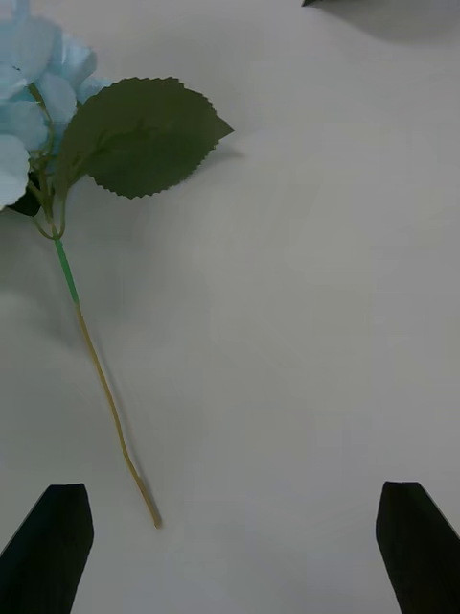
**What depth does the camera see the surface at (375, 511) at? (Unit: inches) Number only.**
8.7

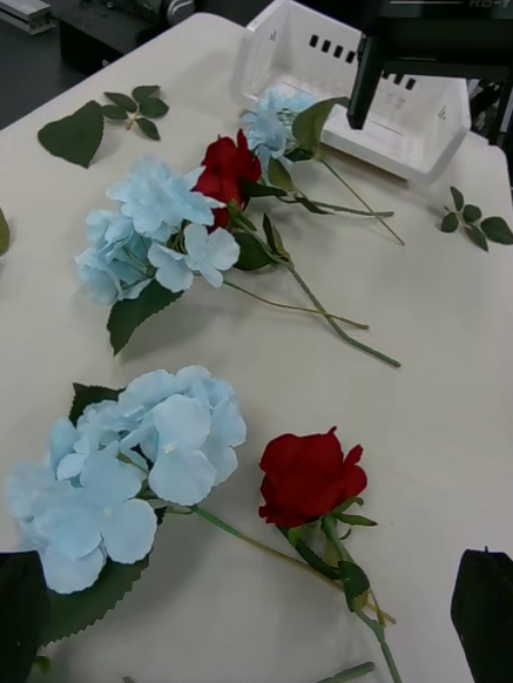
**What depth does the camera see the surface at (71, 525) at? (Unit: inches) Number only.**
10.3

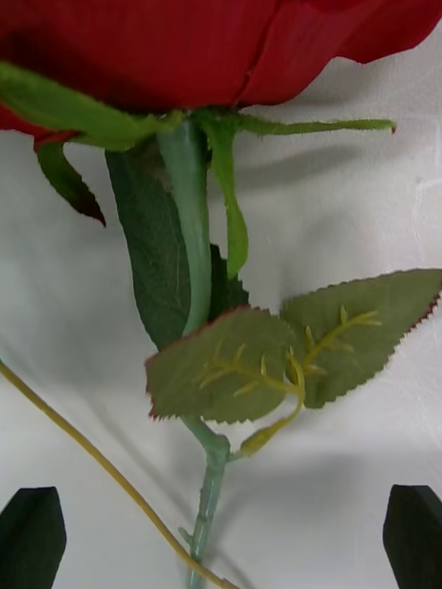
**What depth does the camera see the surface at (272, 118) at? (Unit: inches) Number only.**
3.7

